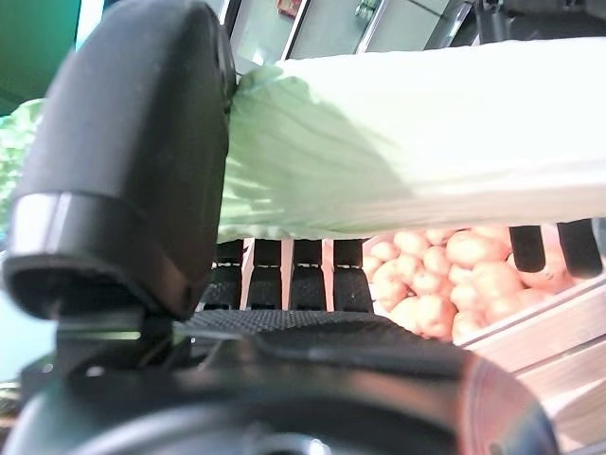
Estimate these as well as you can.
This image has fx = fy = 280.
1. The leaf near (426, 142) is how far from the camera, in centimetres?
10.4cm
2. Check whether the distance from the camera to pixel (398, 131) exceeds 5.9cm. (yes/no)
yes
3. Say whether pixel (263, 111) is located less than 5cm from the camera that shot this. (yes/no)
no
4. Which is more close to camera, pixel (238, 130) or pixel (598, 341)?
pixel (238, 130)
